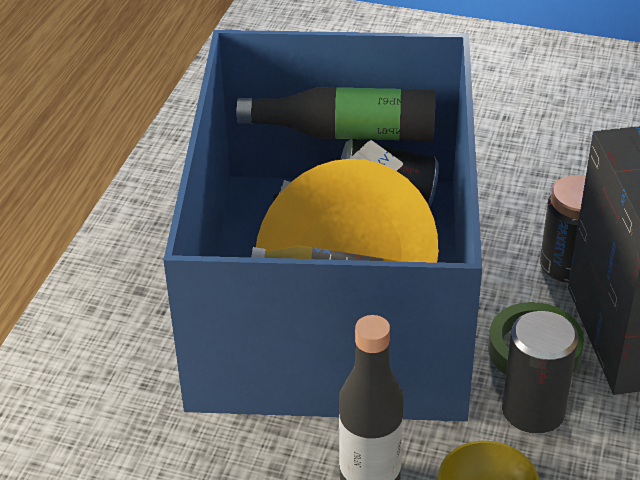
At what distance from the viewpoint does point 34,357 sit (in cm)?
140.5

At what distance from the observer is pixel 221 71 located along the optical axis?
1.520 m

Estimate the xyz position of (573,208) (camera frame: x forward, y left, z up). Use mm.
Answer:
(1403, -281, 35)

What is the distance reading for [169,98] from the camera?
176.8 centimetres

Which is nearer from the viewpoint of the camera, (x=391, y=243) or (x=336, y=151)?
(x=391, y=243)

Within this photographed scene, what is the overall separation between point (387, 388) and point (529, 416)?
218 mm

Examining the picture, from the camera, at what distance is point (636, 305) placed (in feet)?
4.135

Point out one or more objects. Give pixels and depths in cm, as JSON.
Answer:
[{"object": "bottle", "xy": [371, 409], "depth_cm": 114.5}]

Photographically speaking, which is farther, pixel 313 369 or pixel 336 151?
pixel 336 151

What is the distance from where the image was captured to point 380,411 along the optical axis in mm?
1147

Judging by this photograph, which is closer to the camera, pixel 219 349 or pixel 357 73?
pixel 219 349

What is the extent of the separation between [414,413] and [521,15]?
0.788 metres

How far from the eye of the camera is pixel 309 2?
195.1 cm

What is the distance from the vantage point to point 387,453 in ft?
3.890

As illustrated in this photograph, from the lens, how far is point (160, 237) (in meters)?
1.550

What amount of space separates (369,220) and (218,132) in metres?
0.254

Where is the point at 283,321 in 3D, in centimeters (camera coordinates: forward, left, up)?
(124.2, 3.6, -8.0)

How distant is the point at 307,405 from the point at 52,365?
0.293m
